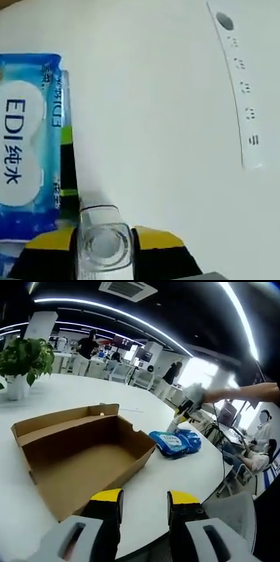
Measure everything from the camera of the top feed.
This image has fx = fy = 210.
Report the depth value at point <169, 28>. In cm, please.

That's 26.0 cm.

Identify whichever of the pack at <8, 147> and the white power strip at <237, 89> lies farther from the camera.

Probably the white power strip.

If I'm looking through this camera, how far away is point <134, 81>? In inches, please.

Roughly 9.2 in from the viewpoint.

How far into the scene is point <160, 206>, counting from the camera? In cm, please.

Depth: 23.2 cm.

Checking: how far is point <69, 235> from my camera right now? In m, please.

Estimated at 0.094 m.

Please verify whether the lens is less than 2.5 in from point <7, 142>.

no

